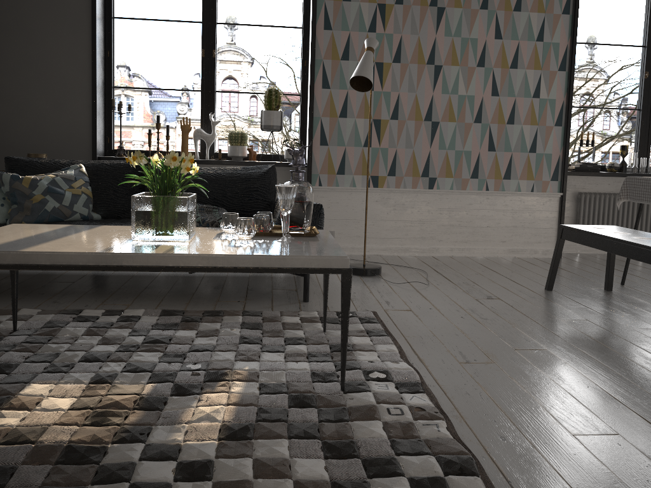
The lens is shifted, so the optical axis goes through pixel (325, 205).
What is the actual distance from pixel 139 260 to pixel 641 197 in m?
3.34

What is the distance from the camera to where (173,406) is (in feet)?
6.09

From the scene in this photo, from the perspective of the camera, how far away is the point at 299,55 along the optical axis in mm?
35111

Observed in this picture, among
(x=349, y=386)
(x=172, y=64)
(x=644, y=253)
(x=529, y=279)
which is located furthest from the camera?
(x=172, y=64)

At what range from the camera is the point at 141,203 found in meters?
2.14

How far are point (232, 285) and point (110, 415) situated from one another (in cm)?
189

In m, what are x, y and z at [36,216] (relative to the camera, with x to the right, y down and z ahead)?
(-1.68, 0.06, 3.27)

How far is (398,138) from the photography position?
16.2 ft

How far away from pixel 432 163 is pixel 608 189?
73.6 inches

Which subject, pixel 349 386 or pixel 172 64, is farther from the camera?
pixel 172 64

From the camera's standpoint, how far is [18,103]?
15.1 ft

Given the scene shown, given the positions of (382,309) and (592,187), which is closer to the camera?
(382,309)

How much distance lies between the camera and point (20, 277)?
12.1ft

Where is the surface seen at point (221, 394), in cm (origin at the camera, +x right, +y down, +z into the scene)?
(-36, 65, 193)

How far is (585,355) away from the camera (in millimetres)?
2535

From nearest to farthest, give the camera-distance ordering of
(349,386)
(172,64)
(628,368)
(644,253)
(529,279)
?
(349,386)
(628,368)
(644,253)
(529,279)
(172,64)

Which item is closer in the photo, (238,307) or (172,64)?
(238,307)

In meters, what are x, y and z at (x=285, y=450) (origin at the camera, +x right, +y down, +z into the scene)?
(-0.11, 0.69, 1.58)

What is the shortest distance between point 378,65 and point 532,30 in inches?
55.4

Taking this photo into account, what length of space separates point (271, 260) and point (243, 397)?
48 cm

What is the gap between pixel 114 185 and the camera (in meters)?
3.64

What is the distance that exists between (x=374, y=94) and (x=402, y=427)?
355cm

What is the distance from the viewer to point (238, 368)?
218cm
